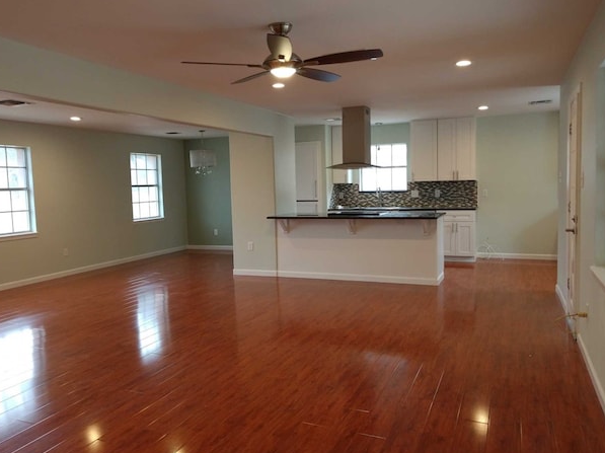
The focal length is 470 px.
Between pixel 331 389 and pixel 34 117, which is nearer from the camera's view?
pixel 331 389

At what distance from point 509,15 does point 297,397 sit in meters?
2.74

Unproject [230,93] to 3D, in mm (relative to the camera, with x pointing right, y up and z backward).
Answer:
(-809, 1492, -5307)

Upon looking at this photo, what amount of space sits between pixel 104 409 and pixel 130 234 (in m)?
6.30

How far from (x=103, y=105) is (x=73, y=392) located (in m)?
2.29

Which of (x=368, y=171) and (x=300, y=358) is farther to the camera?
(x=368, y=171)

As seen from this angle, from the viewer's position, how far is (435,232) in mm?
6025

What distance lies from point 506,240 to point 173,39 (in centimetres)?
650

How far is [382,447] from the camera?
238cm

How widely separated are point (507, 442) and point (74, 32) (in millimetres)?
3549

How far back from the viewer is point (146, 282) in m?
6.74

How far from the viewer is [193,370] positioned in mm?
3404

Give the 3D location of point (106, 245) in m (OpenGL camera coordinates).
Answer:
(-3.43, -0.34, -8.27)

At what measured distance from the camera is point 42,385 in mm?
3215

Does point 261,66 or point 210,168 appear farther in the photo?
point 210,168

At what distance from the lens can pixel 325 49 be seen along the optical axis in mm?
3656

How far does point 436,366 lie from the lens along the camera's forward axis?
3383 millimetres

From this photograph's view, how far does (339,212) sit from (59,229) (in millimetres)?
4434

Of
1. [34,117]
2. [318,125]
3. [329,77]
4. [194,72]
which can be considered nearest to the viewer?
[329,77]

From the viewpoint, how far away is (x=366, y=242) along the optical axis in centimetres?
636

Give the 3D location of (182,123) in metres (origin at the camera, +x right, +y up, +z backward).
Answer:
(-1.27, 1.10, -5.00)

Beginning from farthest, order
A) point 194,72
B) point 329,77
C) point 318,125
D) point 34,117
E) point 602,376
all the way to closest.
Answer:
point 318,125, point 34,117, point 194,72, point 329,77, point 602,376

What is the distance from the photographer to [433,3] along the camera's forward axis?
109 inches
